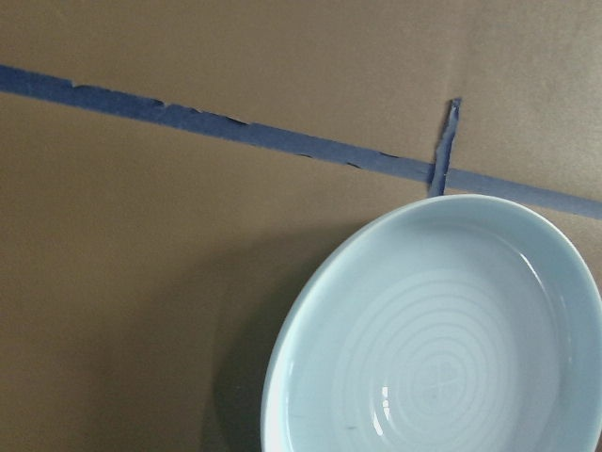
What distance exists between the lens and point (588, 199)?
0.798ft

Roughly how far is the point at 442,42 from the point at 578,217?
0.122 meters

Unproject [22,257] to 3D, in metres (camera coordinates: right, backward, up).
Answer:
(-0.102, -0.163, -0.008)

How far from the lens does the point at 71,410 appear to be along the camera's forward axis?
0.557 ft

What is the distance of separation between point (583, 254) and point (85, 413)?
25.8cm

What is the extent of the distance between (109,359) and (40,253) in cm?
4.8

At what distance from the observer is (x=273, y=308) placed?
0.192 m

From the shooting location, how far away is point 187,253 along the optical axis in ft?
0.591

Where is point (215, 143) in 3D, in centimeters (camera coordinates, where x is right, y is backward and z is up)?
(-3.5, -18.1, 3.7)

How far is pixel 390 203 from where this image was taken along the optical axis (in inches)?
8.12

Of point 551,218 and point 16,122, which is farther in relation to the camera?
point 551,218

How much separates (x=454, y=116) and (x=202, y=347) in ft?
0.519

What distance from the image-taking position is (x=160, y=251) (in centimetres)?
17.7

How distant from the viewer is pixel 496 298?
22.0 cm

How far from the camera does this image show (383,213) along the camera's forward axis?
206 mm

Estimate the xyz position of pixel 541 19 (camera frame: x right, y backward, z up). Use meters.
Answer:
(0.124, -0.228, 0.111)

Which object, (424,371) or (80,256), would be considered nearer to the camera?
(80,256)

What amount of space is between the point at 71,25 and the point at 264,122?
80mm

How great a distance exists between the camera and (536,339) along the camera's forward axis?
22.9cm

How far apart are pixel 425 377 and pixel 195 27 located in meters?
0.185
